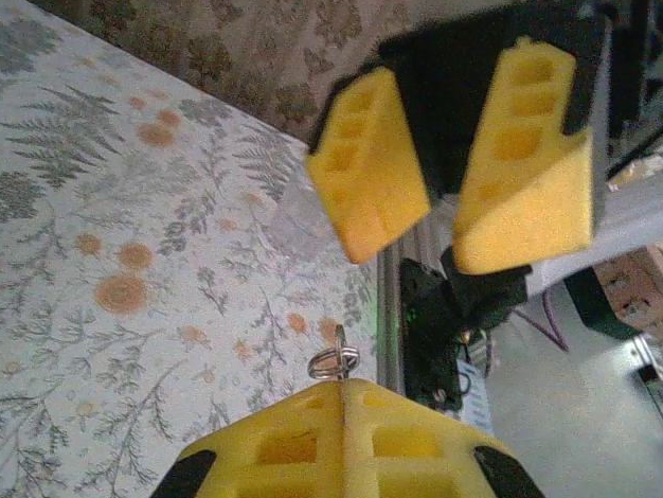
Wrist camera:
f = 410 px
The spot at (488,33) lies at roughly 13.2 centimetres from the camera.
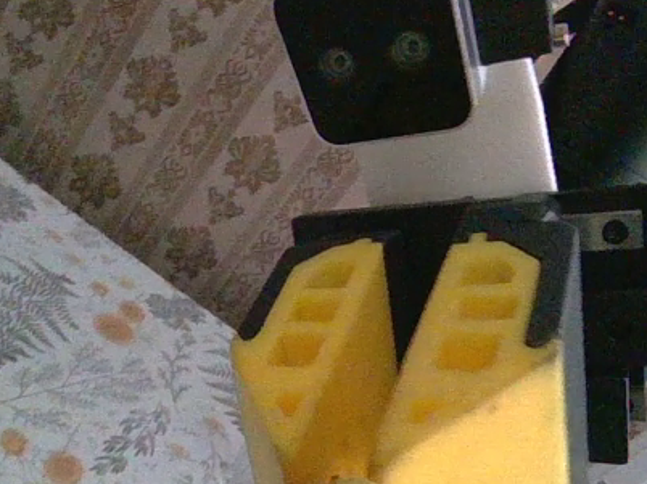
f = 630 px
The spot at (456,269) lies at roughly 12.7 centimetres from the camera.
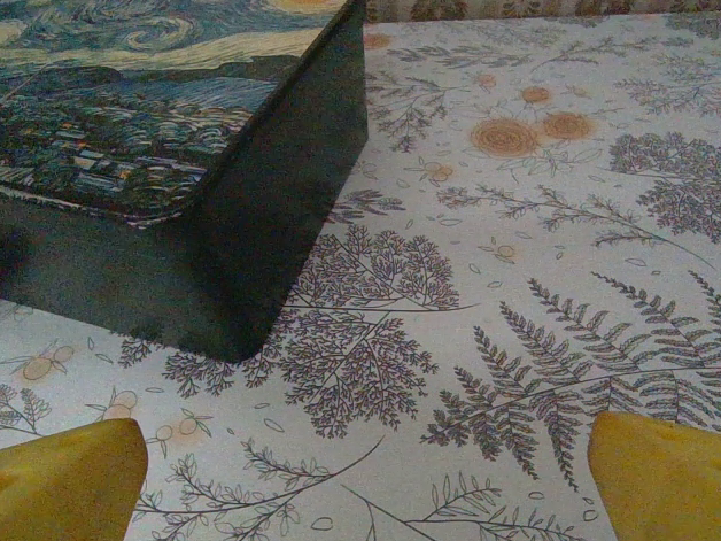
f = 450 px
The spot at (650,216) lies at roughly 22.6 centimetres from the camera.
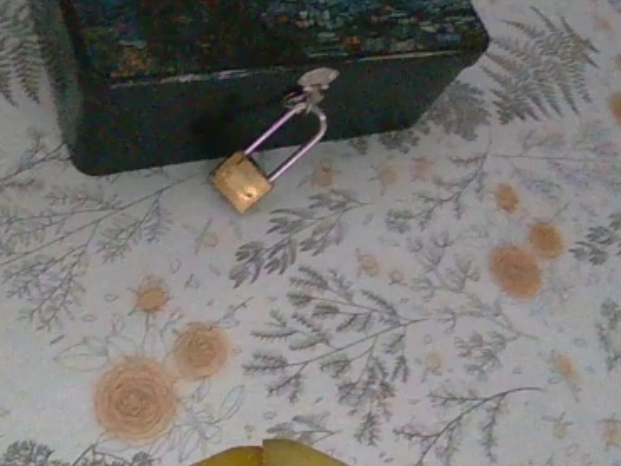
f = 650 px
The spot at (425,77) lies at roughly 39.7 centimetres from the camera.
